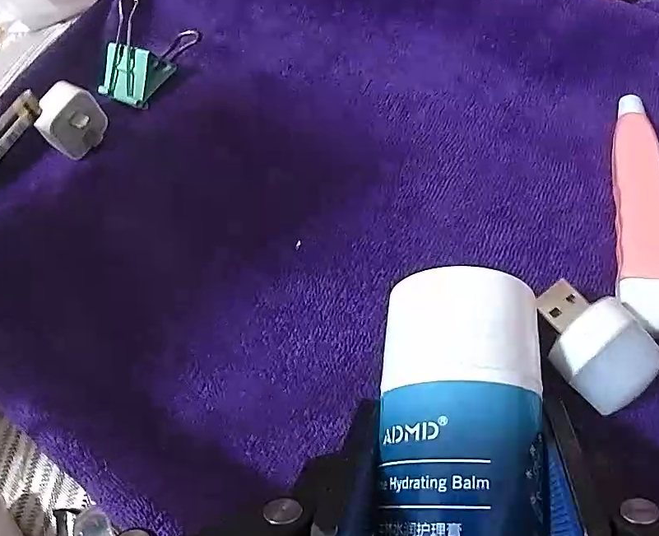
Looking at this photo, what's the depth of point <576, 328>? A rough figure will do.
It's 104 mm away.
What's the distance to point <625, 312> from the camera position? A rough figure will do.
Estimated at 103 mm.
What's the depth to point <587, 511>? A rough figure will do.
Its depth is about 67 mm.
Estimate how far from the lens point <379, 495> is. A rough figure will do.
Somewhere near 93 mm.
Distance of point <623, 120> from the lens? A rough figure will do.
142 mm or so.
